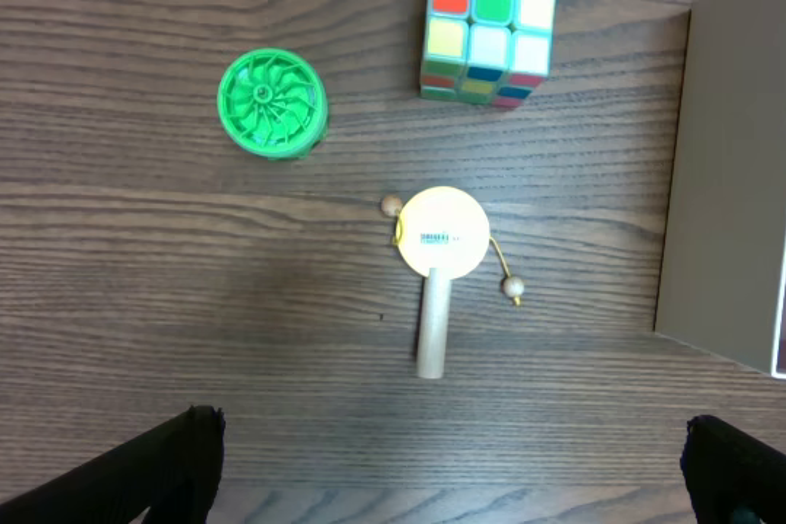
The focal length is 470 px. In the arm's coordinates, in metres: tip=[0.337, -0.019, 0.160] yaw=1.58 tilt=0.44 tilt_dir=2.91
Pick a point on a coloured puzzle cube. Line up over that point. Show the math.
Coloured puzzle cube: at (488, 35)
Going straight down, the gripper lands at: (420, 317)
Gap right in the image ~ 0.026 m
Gap up in the image ~ 0.129 m
Image right, in the arm's axes = (cos(yaw), sin(yaw)) = (cos(1.58), sin(1.58)) = (-0.009, 1.000)
Image up, in the arm's axes = (-sin(yaw), cos(yaw)) = (-1.000, -0.009)
Move = gap right * image right + gap up * image up = 0.026 * (-0.009, 1.000) + 0.129 * (-1.000, -0.009) = (-0.129, 0.025) m
Goal = tip + move = (0.337, -0.019) + (-0.129, 0.025) = (0.208, 0.006) m
Length of the move = sqrt((-0.129)**2 + 0.025**2) = 0.131 m
Lined up before moving (within 0.02 m)? 0.131 >= 0.02, so no
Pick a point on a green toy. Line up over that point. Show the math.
Green toy: at (271, 88)
Going straight down, the gripper lands at: (420, 317)
Gap right in the image ~ -0.074 m
Gap up in the image ~ 0.113 m
Image right, in the arm's axes = (cos(yaw), sin(yaw)) = (cos(1.58), sin(1.58)) = (-0.009, 1.000)
Image up, in the arm's axes = (-sin(yaw), cos(yaw)) = (-1.000, -0.009)
Move = gap right * image right + gap up * image up = -0.074 * (-0.009, 1.000) + 0.113 * (-1.000, -0.009) = (-0.112, -0.075) m
Goal = tip + move = (0.337, -0.019) + (-0.112, -0.075) = (0.225, -0.094) m
Length of the move = sqrt((-0.112)**2 + (-0.075)**2) = 0.135 m
Lined up before moving (within 0.02 m)? 0.135 >= 0.02, so no
